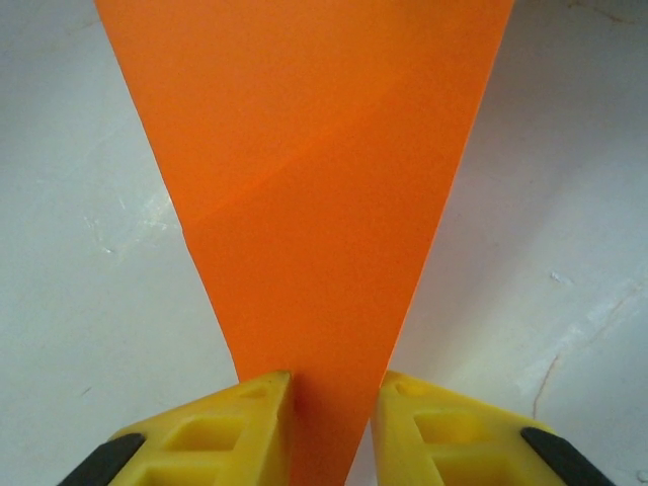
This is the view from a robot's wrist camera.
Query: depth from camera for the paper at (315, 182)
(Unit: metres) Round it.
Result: Its depth is about 0.10 m.
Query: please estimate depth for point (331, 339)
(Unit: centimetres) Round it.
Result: 10 cm.
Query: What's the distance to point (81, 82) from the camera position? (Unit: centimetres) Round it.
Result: I'd say 13 cm.
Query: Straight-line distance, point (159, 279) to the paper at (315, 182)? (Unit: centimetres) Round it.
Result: Best guess: 6 cm.
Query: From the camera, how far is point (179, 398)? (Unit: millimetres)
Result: About 119 mm.
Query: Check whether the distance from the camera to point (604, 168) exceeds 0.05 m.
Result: Yes
